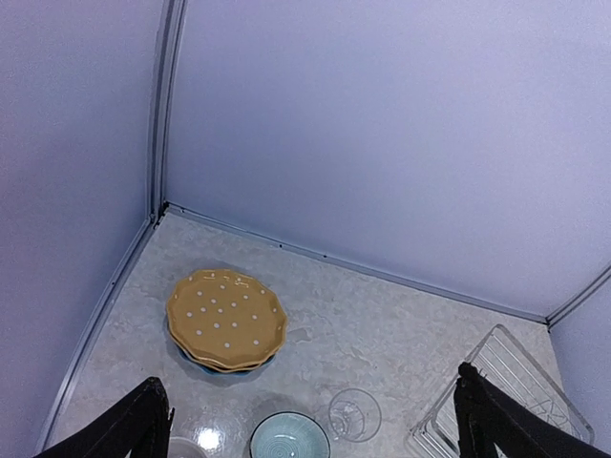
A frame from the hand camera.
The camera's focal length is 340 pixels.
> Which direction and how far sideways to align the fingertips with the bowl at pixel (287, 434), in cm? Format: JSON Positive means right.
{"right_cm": -2.7}
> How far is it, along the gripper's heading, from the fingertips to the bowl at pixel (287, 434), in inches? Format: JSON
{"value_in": 7.4}
